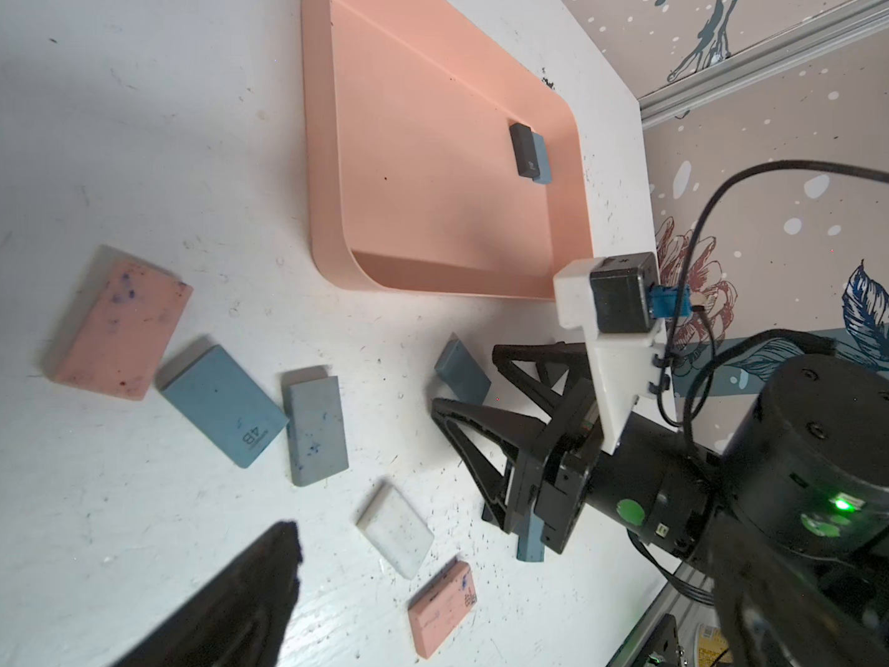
Q: Camera's view: is leftward or rightward the way to push the pink eraser at (120, 344) so it ends up touching the black eraser at (518, 131)?
A: rightward
Q: If a function returns true when its first argument is farther from the camera, does `check(the blue eraser at (219, 398), the black eraser at (518, 131))` return true?
A: no
Q: If the photo is rotated 90 degrees clockwise, which ends up farther left: the pink eraser at (120, 344) or the black eraser at (518, 131)?
A: the pink eraser
Q: Sorting by position in the frame with the lowest in the image listed first, which of the pink eraser at (120, 344) or the black eraser at (518, 131) comes first?
A: the pink eraser
Q: At a constant speed, which of the pink eraser at (120, 344) or the black eraser at (518, 131) would the camera reach sooner if heading straight for it?
A: the pink eraser
Q: A tight bounding box around the pink eraser at (120, 344) must grow to also include the black eraser at (518, 131). Which side edge has to be pushed outward, the left or right one?
A: right
